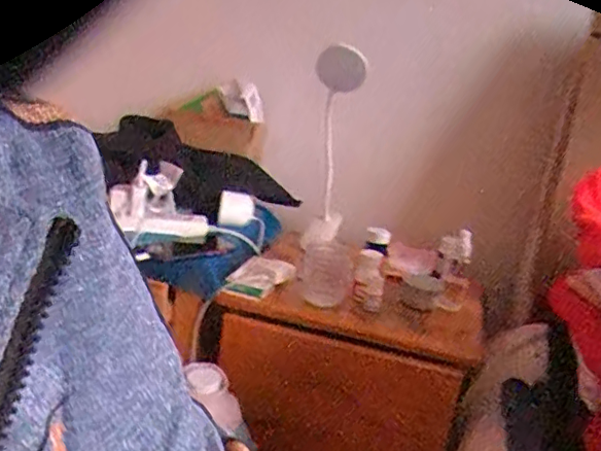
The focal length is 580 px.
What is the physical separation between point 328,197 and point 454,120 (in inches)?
14.10

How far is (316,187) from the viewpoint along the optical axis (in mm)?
1233

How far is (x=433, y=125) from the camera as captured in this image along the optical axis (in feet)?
3.180

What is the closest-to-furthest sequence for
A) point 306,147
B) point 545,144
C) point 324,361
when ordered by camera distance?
point 545,144 < point 324,361 < point 306,147

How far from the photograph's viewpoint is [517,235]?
2.900 feet

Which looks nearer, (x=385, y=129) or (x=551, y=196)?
(x=551, y=196)

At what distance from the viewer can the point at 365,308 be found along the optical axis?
929mm

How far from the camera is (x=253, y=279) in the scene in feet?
3.176

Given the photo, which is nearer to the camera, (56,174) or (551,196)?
(56,174)

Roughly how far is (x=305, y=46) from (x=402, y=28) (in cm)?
27.8

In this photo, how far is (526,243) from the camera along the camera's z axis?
0.870 metres

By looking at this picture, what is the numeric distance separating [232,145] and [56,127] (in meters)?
1.019

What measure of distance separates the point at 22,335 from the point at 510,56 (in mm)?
673

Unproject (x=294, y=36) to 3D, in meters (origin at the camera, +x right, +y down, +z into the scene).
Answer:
(-0.012, -0.406, 1.238)

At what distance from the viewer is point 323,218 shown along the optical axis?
119.9 cm

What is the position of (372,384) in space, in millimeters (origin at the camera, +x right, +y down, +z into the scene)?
(107, 237, 860)

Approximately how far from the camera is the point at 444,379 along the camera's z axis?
2.718 ft

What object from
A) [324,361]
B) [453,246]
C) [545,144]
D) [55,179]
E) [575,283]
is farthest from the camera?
[453,246]

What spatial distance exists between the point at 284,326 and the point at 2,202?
741mm

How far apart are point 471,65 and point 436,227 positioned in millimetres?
336

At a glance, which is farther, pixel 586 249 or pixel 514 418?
pixel 514 418

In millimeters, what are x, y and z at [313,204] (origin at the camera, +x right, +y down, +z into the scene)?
(28, -45, 1235)

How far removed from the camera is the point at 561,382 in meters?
0.761
